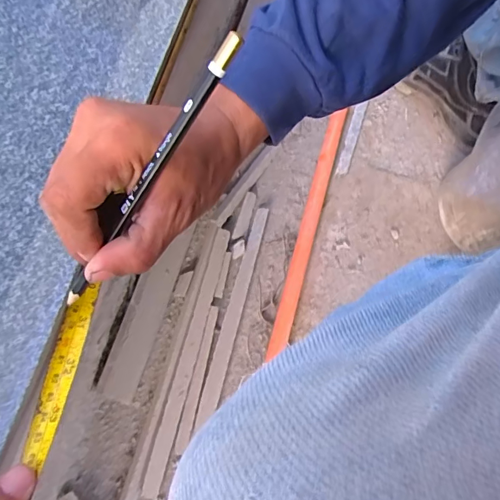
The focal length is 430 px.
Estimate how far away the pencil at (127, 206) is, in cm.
21.1
